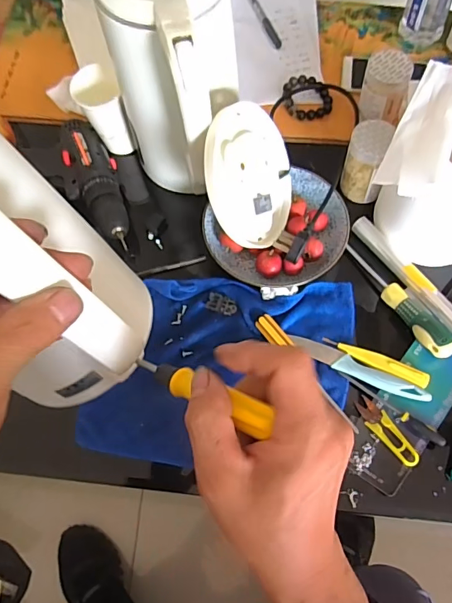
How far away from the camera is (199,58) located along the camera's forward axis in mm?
445

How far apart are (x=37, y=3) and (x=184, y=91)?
1.677ft

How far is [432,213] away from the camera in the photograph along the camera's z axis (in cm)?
49.2

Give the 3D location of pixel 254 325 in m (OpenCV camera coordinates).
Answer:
(0.038, 0.034, 0.520)

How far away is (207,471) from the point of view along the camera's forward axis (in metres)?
0.21

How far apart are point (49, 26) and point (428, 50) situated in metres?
0.58

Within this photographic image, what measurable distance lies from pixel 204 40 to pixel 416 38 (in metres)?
0.45

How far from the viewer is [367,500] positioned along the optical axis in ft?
1.41

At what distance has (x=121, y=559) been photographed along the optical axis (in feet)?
2.62

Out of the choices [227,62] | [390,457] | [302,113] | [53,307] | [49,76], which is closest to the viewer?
[53,307]

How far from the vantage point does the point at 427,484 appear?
434 millimetres

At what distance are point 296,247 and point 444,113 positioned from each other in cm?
20.8

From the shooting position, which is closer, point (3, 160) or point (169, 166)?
point (3, 160)

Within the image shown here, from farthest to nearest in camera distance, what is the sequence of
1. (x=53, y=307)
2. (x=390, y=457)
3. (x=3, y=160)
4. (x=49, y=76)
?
1. (x=49, y=76)
2. (x=390, y=457)
3. (x=3, y=160)
4. (x=53, y=307)

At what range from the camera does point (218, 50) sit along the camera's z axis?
19.33 inches

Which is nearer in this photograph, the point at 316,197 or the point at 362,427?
the point at 362,427

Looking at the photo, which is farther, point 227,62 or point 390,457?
point 227,62

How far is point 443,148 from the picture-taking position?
46.6cm

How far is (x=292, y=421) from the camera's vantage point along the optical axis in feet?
0.68

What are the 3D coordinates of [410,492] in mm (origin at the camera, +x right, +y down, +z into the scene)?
(199, 207, 429)

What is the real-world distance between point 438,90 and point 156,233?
1.207 feet

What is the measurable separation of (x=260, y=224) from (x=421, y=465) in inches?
12.78

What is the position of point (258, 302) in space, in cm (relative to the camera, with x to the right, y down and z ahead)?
(4.3, 0.8, 53.7)
